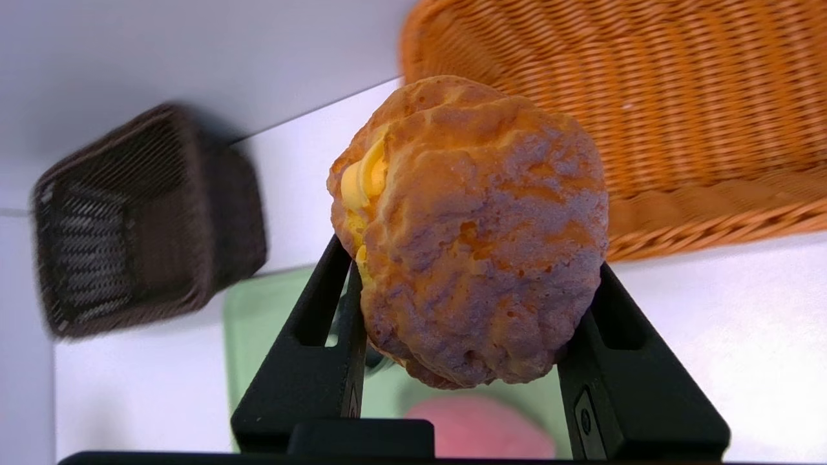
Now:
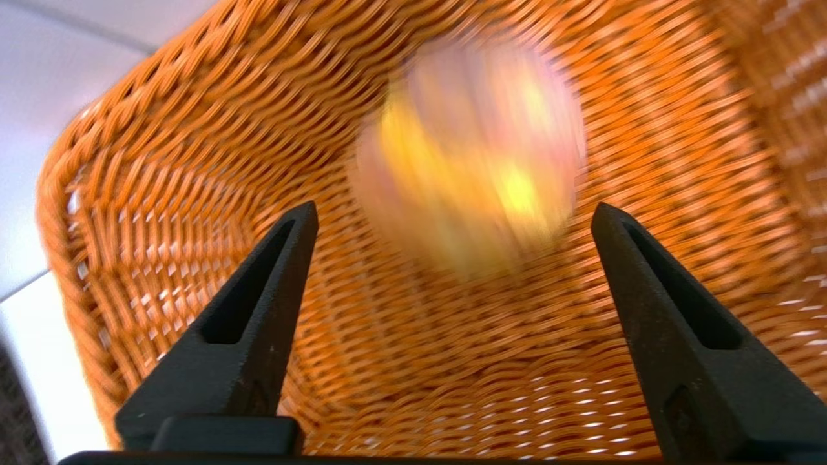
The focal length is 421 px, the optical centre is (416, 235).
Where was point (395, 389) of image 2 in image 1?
hidden
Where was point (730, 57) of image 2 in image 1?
out of view
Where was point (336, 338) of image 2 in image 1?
hidden
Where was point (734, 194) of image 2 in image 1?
out of view
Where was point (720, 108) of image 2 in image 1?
out of view
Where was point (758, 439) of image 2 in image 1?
on the gripper
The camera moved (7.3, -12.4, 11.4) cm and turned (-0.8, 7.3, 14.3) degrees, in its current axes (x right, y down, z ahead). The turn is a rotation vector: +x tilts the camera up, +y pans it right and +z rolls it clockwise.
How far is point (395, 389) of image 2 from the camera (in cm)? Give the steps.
Match in image 1: hidden, so can't triangulate
Depth ≈ 21.5 cm
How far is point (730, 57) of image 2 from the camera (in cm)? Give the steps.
Match in image 1: out of view, so can't triangulate
Depth ≈ 16.3 cm
